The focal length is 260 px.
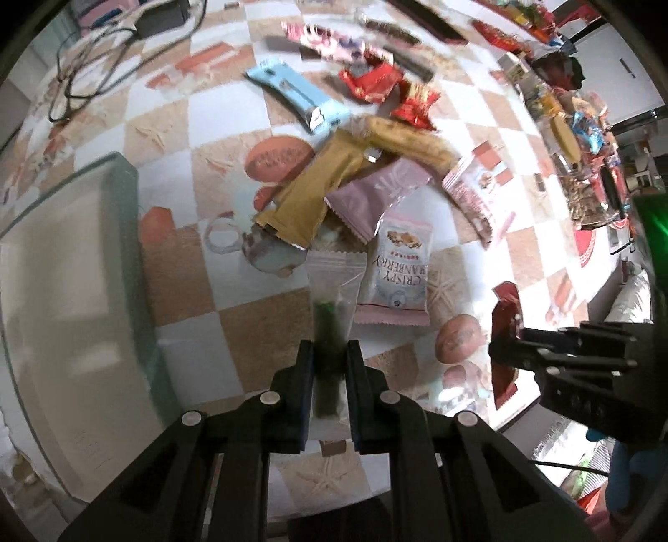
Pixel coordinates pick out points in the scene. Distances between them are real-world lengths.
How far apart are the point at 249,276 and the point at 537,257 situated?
0.950ft

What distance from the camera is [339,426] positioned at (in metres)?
0.124

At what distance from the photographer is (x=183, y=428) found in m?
0.060

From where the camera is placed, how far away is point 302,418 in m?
0.074

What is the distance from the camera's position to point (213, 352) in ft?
0.536

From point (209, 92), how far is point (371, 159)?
15.6cm

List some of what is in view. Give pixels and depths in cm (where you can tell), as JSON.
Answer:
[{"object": "checkered tablecloth", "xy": [216, 121], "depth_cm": 16.4}, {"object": "red packet", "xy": [505, 308], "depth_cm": 13.5}, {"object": "long tan bar", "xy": [408, 139], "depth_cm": 17.3}, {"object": "light blue bar", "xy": [296, 94], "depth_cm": 16.4}, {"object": "pink-edged cranberry crisp packet", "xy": [398, 271], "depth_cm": 17.6}, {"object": "clear plastic bag", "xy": [334, 292]}]

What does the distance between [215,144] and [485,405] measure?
0.338m

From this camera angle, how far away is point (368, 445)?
6.6 cm

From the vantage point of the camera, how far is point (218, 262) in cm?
16.6

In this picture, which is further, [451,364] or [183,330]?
[451,364]

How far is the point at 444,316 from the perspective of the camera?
194 millimetres

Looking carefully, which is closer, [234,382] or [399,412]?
[399,412]

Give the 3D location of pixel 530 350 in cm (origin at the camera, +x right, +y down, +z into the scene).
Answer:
(12.5, 4.1, 12.0)

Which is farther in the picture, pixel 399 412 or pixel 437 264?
pixel 437 264

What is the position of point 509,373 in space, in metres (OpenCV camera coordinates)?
(0.128, 0.064, 0.143)

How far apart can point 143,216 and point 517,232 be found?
0.342 metres

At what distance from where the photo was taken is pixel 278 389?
0.087m
